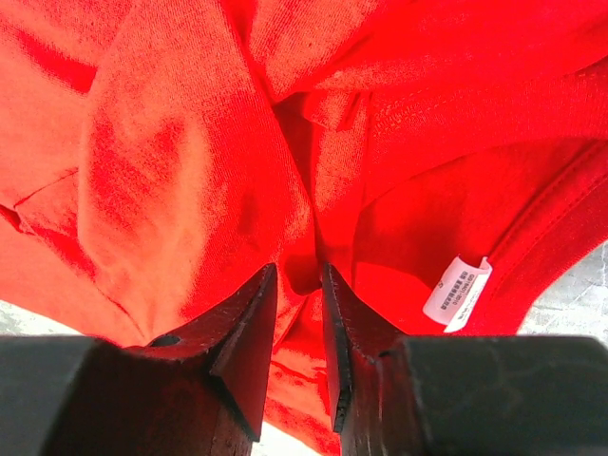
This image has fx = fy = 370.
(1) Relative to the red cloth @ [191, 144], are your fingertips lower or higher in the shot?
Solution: lower
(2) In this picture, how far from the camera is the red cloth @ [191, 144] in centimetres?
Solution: 12.8 centimetres
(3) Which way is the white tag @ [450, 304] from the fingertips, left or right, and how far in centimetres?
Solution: right 5.4 centimetres
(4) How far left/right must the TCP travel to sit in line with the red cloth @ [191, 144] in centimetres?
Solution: left 3.6 centimetres
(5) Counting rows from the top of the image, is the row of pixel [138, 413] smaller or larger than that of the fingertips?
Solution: larger
